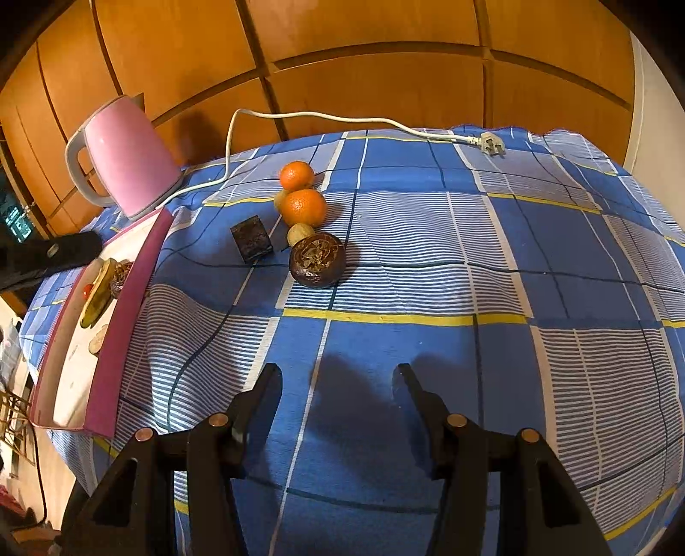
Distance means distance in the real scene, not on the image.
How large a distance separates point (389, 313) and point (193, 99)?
0.572 m

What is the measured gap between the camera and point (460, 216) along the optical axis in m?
0.212

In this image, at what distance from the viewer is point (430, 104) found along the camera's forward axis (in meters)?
0.338

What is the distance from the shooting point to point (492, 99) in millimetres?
293

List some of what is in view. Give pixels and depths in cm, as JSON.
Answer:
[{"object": "pink kettle", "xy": [129, 171], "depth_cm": 30.9}, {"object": "bench", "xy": [428, 351], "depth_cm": 14.2}, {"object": "dark round fruit", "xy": [317, 259], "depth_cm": 17.7}]

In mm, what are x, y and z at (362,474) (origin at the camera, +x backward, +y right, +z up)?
(-105, 12, -84)

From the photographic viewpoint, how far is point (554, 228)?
7.13 inches

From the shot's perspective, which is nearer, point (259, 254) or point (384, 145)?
point (259, 254)

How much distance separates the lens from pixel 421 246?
0.196m

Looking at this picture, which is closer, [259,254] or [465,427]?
[465,427]

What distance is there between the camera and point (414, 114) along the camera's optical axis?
1.181 ft

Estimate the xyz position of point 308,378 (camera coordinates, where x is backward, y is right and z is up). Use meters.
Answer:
(-0.144, -0.016, -0.045)

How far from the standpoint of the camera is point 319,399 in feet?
0.443

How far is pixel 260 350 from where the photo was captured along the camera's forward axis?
162mm

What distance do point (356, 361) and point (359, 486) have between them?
0.228 ft

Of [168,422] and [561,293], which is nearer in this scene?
[168,422]

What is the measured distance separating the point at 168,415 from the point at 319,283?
0.125 meters

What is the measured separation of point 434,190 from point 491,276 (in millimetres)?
120
